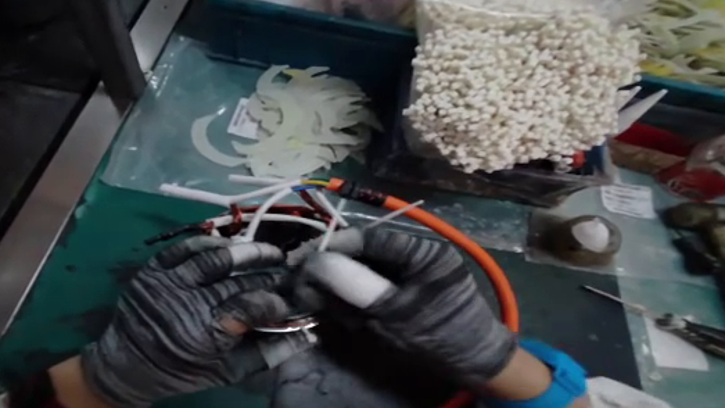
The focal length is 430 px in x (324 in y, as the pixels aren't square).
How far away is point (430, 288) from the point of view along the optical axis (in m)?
0.228

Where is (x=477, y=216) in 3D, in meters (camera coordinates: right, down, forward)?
(0.106, 0.018, 0.446)

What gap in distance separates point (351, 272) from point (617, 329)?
0.318 metres

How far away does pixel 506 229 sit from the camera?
0.447m

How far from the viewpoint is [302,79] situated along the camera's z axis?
0.461m

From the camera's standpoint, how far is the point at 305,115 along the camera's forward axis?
1.405 feet

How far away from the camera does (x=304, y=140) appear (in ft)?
1.367

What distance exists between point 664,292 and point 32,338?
562 mm

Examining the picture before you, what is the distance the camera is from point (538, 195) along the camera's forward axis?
0.460m

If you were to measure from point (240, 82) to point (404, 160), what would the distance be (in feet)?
0.676

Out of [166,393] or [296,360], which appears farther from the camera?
[296,360]

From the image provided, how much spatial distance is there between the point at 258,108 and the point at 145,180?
0.495 feet

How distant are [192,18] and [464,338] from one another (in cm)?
50.3

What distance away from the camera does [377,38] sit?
1.435ft

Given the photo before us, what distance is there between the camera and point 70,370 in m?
0.219

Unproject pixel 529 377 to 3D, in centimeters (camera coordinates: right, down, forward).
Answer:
(8.8, 12.5, 24.6)

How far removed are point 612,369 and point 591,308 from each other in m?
0.067

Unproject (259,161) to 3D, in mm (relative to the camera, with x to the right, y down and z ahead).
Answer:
(-98, -53, 402)

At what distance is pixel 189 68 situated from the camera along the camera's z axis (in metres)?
0.448
